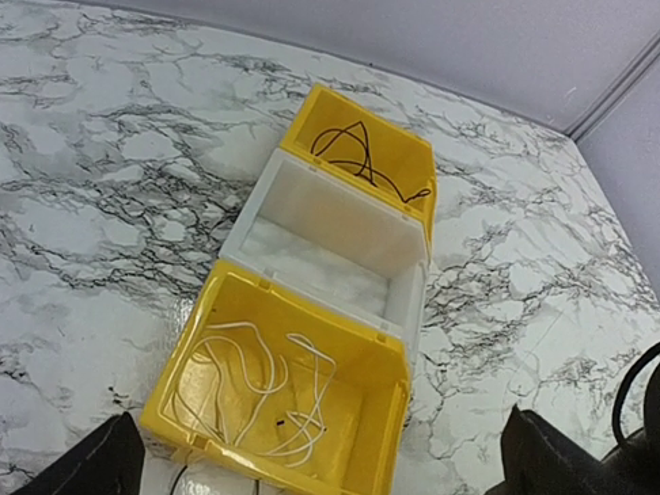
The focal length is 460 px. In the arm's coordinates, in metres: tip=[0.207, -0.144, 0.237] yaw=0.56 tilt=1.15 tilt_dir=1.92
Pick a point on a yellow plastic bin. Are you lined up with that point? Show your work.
Yellow plastic bin: pixel (203, 408)
Spot straight below the gripper: (182, 486)
Error right in the picture ≈ 0.010 m
Error up in the picture ≈ 0.059 m
Picture right, in the arm's axes = (cos(yaw), sin(yaw)) = (cos(0.56), sin(0.56)) = (0.847, 0.531)
Picture up, in the arm's axes = (-sin(yaw), cos(yaw)) = (-0.531, 0.847)
Move = error right · picture right + error up · picture up = 0.010 · (0.847, 0.531) + 0.059 · (-0.531, 0.847) = (-0.023, 0.055) m
New position = tip + move = (0.207, -0.144) + (-0.023, 0.055) = (0.184, -0.089) m
Distance to move = √((-0.023)² + 0.055²) = 0.060 m
Lined up (within 0.02 m)? 0.060 ≥ 0.02, so no
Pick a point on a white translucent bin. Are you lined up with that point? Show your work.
White translucent bin: pixel (311, 232)
Spot straight below the gripper: (182, 486)
Error right in the picture ≈ 0.090 m
Error up in the picture ≈ 0.229 m
Picture right, in the arm's axes = (cos(yaw), sin(yaw)) = (cos(0.56), sin(0.56)) = (0.847, 0.531)
Picture up, in the arm's axes = (-sin(yaw), cos(yaw)) = (-0.531, 0.847)
Move = error right · picture right + error up · picture up = 0.090 · (0.847, 0.531) + 0.229 · (-0.531, 0.847) = (-0.045, 0.242) m
New position = tip + move = (0.207, -0.144) + (-0.045, 0.242) = (0.162, 0.098) m
Distance to move = √((-0.045)² + 0.242²) = 0.246 m
Lined up (within 0.02 m)? 0.246 ≥ 0.02, so no
